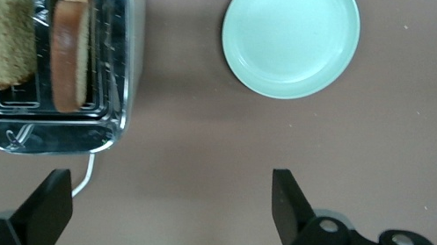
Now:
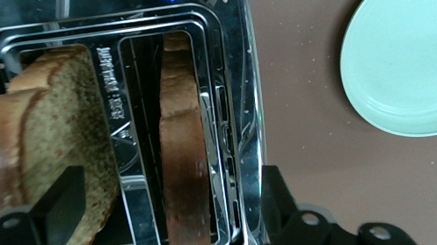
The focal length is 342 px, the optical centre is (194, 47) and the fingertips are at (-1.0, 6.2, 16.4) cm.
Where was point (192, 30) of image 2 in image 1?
out of view
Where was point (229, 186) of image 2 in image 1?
[105, 69]
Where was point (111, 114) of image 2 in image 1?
[35, 4]
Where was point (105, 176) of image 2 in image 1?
[27, 55]
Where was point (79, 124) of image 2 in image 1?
[15, 10]
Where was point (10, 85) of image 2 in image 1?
out of view
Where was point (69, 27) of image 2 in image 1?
out of view
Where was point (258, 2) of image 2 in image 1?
out of view
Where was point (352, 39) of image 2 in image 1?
[233, 13]
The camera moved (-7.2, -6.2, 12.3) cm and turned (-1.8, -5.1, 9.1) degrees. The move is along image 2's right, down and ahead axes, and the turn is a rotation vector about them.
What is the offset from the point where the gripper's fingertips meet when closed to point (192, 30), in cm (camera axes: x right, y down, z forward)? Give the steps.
Same point in image 1: out of view, so can't triangulate
Depth ~ 16.7 cm
Right of the camera = (x - centre x) * depth / focal length = (192 - 194) * 16.7 / 342 = -0.1 cm
Down from the camera = (y - centre y) * depth / focal length = (30 - 47) * 16.7 / 342 = -0.8 cm
Offset = (right, down, depth) - fingertips = (-0.1, -0.8, 16.7) - (-1.0, 6.2, 16.4) = (0.9, -7.0, 0.3) cm
Is that point where the fingertips would close? no
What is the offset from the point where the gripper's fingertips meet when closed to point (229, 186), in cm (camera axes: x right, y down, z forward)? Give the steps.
Same point in image 1: (105, 69)
Lens distortion: small
Without the rotation = (105, 69) rotated by (1.8, 5.1, -9.1) degrees = (141, 69)
Disparity in y = 69 - 186 = -117 px
Pixels from centre = 69 - 47 = 22 px
Depth = (focal length * move down - pixels from centre * move ahead) / disparity = (342 * (-6.2) - 22 * 12.3) / (-117) = (-2120.4 - 270.6) / (-117) = -2391 / (-117) = 20.4 cm
Right of the camera = (x - centre x) * depth / focal length = (229 - 194) * 20.4 / 342 = 2.1 cm
Down from the camera = (y - centre y) * depth / focal length = (186 - 47) * 20.4 / 342 = 8.3 cm
Offset = (right, down, depth) - fingertips = (2.1, 8.3, 20.4) - (-1.0, 6.2, 16.4) = (3.1, 2.1, 4.0) cm
Is that point where the fingertips would close? no
